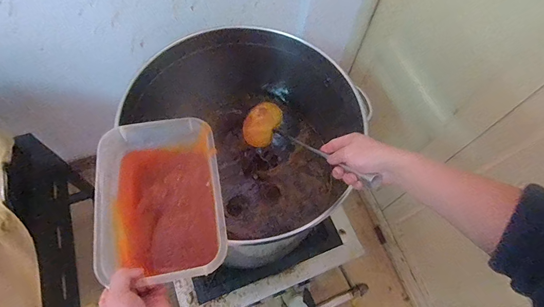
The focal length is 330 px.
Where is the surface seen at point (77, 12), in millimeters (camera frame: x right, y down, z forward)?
(-490, -356, 845)

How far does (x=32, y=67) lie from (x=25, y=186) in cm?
31.8

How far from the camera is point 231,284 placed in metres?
0.96

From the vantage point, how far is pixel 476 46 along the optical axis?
73.9cm

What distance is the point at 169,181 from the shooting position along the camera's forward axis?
55.7cm

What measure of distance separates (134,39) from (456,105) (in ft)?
2.97

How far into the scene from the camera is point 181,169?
56.7 centimetres

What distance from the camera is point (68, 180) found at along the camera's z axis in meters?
0.96

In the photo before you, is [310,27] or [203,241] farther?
[310,27]

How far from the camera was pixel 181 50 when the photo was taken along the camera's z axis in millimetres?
886

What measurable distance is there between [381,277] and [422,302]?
163mm

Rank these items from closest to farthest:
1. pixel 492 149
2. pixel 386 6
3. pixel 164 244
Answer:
pixel 164 244 → pixel 492 149 → pixel 386 6

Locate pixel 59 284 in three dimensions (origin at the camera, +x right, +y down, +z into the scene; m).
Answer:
(-0.515, 0.316, 0.811)

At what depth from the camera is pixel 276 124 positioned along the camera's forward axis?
0.79 meters

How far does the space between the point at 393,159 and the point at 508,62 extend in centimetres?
42.8

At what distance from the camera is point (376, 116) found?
122.4 cm

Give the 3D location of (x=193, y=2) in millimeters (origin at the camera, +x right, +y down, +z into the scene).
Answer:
(-218, -420, 933)

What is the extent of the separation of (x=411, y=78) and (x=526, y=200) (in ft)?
2.38

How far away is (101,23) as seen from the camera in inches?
35.26

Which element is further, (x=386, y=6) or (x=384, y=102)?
(x=384, y=102)

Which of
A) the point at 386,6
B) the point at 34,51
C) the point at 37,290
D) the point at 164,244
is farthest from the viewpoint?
the point at 386,6

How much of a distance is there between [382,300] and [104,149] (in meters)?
1.19

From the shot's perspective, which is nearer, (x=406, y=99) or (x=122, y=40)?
(x=122, y=40)
